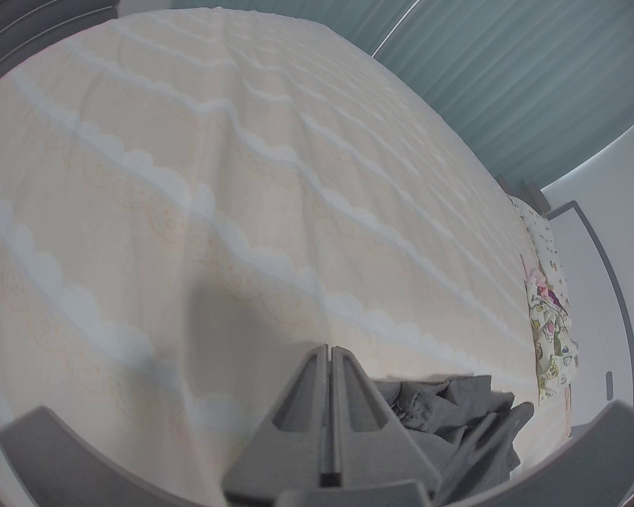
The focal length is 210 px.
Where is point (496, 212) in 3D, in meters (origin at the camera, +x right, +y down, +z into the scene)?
(0.595, -0.130, 0.537)

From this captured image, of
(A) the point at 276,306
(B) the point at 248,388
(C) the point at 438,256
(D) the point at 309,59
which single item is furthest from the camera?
(D) the point at 309,59

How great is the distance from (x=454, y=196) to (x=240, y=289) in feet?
1.255

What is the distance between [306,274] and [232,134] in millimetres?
111

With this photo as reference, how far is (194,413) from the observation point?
0.217 ft

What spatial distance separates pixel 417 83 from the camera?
97.7 centimetres

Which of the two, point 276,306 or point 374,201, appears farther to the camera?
point 374,201

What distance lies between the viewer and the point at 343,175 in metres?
0.174

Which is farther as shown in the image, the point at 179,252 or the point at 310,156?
the point at 310,156

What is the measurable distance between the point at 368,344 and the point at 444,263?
14.4 cm

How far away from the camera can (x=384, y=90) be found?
0.432 meters

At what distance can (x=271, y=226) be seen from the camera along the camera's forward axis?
118 millimetres

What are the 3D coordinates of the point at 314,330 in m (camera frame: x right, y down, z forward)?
(-0.002, 0.041, 0.108)

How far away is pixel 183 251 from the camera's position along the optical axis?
89mm

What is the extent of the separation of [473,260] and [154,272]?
352mm

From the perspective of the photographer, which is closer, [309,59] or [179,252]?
[179,252]

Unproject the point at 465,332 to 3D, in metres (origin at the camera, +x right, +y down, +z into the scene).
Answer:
(0.154, 0.084, 0.180)

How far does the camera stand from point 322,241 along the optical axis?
0.439ft

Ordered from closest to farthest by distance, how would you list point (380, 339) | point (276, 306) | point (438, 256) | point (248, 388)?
point (248, 388), point (276, 306), point (380, 339), point (438, 256)

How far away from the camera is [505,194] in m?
0.999

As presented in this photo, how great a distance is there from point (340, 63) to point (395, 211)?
1.456 ft

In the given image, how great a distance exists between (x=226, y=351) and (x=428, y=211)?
0.252 metres

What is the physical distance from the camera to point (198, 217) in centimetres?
9.8
